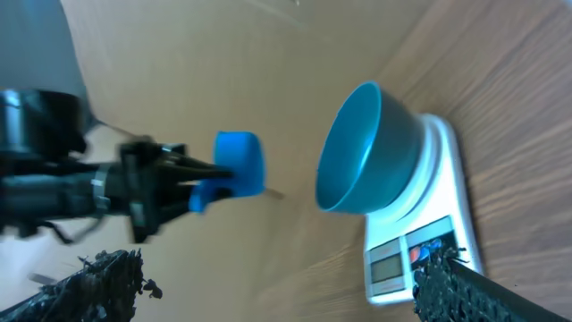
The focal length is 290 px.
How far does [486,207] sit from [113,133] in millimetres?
1095

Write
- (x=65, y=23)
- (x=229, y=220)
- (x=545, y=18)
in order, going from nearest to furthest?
1. (x=545, y=18)
2. (x=65, y=23)
3. (x=229, y=220)

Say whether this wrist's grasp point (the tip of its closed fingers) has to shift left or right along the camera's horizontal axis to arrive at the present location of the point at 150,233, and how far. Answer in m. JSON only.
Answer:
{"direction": "left", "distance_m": 0.128}

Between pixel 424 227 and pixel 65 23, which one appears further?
pixel 65 23

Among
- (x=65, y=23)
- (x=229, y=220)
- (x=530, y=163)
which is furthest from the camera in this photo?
(x=229, y=220)

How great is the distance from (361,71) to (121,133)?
849mm

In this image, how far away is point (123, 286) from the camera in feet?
0.275

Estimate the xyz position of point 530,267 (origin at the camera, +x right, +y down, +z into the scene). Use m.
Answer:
(0.171, 0.075, 0.199)

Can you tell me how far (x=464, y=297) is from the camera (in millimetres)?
74

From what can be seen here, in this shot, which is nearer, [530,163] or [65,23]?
[530,163]

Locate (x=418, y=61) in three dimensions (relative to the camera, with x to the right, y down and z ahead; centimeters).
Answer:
(20.8, -15.1, 44.2)

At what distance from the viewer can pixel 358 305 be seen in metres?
0.373

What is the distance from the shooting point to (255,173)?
34.5cm

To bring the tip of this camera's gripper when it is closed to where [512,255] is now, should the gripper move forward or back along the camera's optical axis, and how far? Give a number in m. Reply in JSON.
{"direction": "forward", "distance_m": 0.117}

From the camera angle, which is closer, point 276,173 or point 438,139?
point 438,139

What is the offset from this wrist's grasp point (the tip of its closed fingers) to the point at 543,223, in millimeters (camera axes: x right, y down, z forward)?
(182, 9, 105)

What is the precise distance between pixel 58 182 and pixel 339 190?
0.326 metres

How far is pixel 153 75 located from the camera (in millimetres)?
783

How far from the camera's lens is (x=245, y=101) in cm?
78.0

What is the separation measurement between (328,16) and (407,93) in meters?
0.239

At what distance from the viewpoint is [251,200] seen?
1136 mm

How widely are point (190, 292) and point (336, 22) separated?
0.885m

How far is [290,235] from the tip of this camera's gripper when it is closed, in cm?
69.4

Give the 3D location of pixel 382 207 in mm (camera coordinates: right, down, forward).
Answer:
(111, 53, 322)

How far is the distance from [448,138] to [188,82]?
663 mm

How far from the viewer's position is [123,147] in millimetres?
278

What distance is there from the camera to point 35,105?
0.879ft
